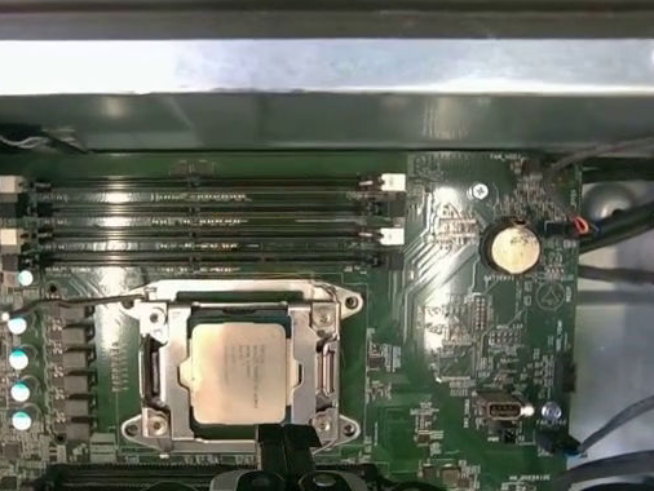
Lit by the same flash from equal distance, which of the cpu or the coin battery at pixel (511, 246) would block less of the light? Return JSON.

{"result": "the coin battery"}

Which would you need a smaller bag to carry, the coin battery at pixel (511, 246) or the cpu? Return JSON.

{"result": "the coin battery"}

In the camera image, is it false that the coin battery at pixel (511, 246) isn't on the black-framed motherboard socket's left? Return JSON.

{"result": "no"}

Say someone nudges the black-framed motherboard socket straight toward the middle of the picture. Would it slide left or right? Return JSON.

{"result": "right"}

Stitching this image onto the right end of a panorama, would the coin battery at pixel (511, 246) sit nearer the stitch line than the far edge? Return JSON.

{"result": "no"}

